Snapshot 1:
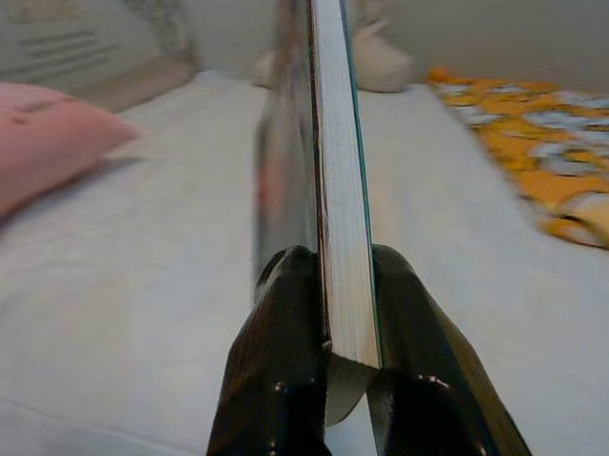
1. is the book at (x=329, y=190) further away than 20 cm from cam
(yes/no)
no
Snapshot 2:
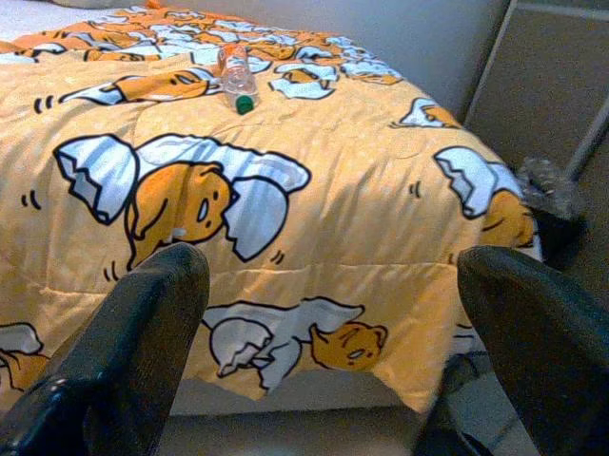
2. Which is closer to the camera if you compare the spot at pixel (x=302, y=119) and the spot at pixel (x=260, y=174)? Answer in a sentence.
From the camera's viewpoint, the closer of the spot at pixel (x=302, y=119) and the spot at pixel (x=260, y=174) is the spot at pixel (x=260, y=174).
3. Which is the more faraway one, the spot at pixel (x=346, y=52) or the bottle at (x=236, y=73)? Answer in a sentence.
Of the spot at pixel (x=346, y=52) and the bottle at (x=236, y=73), the more distant from the viewpoint is the spot at pixel (x=346, y=52).
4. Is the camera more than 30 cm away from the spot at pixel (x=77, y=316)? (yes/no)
yes
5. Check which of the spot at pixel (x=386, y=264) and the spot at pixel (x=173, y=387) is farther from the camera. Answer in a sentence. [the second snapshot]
Of the spot at pixel (x=386, y=264) and the spot at pixel (x=173, y=387), the camera is farther from the spot at pixel (x=386, y=264).
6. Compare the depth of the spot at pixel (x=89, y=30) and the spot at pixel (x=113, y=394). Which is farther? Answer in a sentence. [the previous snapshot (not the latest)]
Of the spot at pixel (x=89, y=30) and the spot at pixel (x=113, y=394), the one sitting further away is the spot at pixel (x=89, y=30).
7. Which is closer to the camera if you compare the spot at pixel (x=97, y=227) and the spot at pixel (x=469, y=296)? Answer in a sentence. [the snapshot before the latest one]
Of the spot at pixel (x=97, y=227) and the spot at pixel (x=469, y=296), the shallower in depth is the spot at pixel (x=469, y=296).
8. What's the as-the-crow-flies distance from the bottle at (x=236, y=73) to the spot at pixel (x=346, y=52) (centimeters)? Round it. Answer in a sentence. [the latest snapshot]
A straight line from the bottle at (x=236, y=73) to the spot at pixel (x=346, y=52) would be 56 cm long.
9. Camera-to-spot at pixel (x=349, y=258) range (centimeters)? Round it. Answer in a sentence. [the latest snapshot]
The camera sees the spot at pixel (x=349, y=258) at a depth of 53 cm.
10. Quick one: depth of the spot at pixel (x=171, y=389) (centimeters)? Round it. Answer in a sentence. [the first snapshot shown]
The camera sees the spot at pixel (x=171, y=389) at a depth of 28 cm.
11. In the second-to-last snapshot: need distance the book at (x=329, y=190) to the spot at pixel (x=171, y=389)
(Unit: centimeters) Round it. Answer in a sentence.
The vector from the book at (x=329, y=190) to the spot at pixel (x=171, y=389) has a length of 26 cm.
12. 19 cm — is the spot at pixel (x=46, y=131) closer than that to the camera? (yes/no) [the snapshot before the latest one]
no
